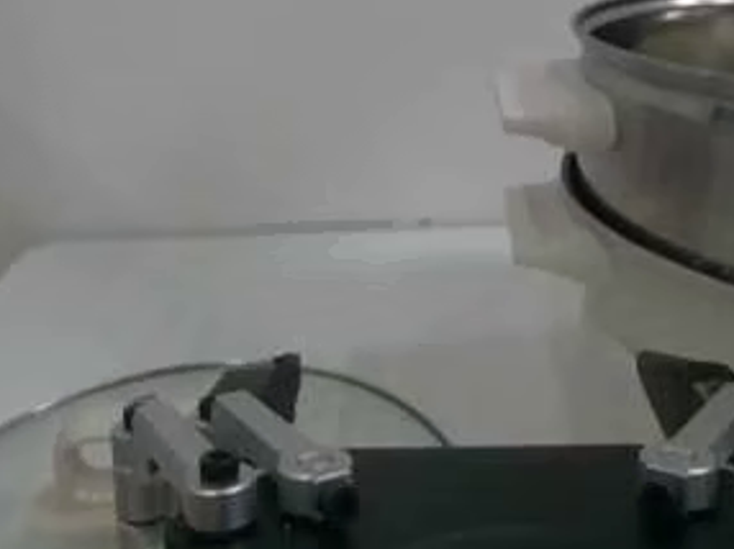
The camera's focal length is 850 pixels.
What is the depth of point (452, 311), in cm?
58.0
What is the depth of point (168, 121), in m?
0.688
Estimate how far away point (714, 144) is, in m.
0.289
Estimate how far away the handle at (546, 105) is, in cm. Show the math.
Physical size ≈ 4.6 cm
Opposite edges: (499, 105), (609, 105)
Size in pixels = 609 − 499 = 110 px
Depth = focal length × physical size ÷ size in pixels = 850 × 4.6 ÷ 110 = 35.5 cm
